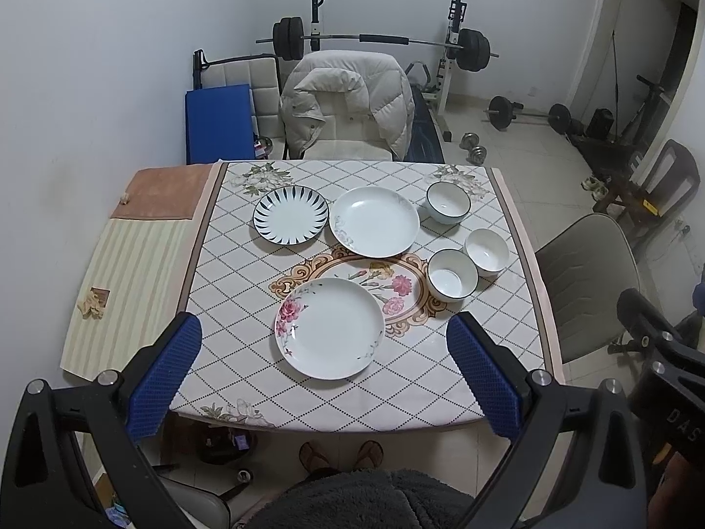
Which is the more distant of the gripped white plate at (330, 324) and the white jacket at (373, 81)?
Probably the white jacket.
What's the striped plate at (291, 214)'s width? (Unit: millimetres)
Looks like 167 mm.
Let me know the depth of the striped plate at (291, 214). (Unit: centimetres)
Its depth is about 66.6 cm.
